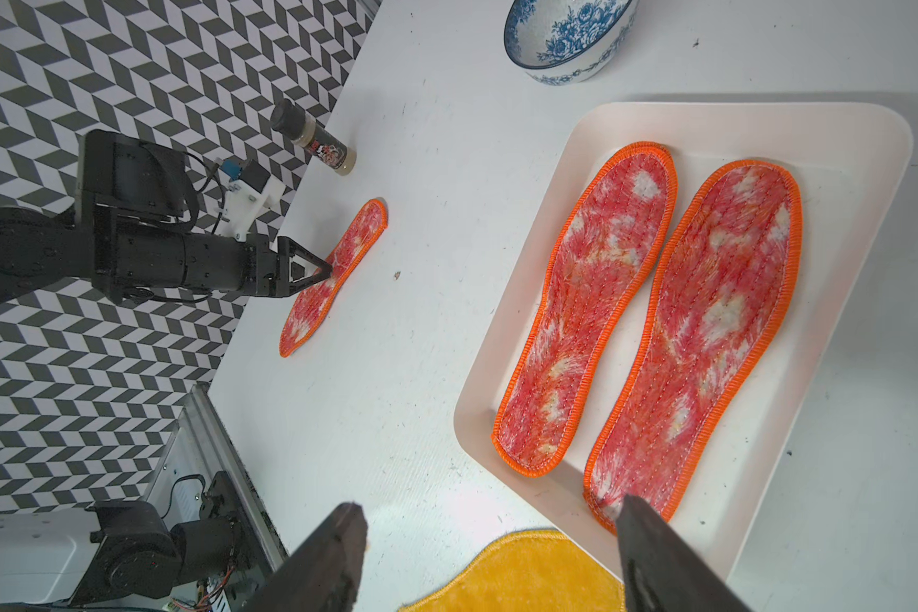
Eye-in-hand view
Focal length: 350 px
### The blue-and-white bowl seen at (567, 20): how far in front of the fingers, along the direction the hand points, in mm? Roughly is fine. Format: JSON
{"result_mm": 362}

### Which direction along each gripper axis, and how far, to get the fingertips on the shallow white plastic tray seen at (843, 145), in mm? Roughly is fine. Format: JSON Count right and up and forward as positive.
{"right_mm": 214, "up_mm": 78, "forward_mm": 158}

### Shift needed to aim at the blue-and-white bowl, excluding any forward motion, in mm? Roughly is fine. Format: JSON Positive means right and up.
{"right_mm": 97, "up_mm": 171}

